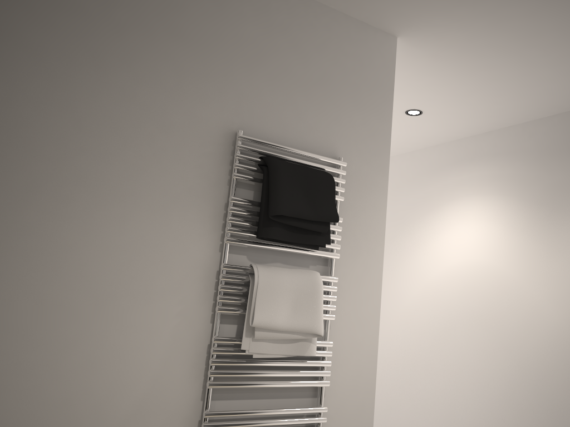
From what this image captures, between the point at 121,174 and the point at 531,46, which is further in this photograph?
the point at 531,46

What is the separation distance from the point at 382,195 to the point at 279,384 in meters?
0.87

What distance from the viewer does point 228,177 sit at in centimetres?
172

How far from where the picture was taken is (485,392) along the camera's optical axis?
2.97 meters

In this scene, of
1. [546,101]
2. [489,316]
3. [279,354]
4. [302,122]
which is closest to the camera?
[279,354]

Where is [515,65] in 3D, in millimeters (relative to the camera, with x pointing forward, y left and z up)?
(2366, -1107, 634)

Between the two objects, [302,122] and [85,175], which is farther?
[302,122]

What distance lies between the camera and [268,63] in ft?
6.07

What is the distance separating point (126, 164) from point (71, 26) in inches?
17.7

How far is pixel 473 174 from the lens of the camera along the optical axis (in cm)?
333

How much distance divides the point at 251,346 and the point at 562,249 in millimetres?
1987

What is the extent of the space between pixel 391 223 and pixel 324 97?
2180mm

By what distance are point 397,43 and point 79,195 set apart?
1554mm

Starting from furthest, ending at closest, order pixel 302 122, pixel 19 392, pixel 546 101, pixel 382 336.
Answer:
pixel 382 336, pixel 546 101, pixel 302 122, pixel 19 392

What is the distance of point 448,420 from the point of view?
3159 mm

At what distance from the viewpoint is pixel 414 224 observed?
12.2 feet

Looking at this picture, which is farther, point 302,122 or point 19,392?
point 302,122

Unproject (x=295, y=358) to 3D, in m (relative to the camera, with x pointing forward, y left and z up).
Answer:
(1.78, -0.04, -0.58)

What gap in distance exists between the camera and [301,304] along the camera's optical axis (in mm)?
1700

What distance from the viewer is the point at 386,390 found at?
3670 millimetres

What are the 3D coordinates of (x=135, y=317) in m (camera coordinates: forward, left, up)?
(1.51, 0.46, -0.37)

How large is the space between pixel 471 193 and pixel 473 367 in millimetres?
1121

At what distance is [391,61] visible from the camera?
218 centimetres
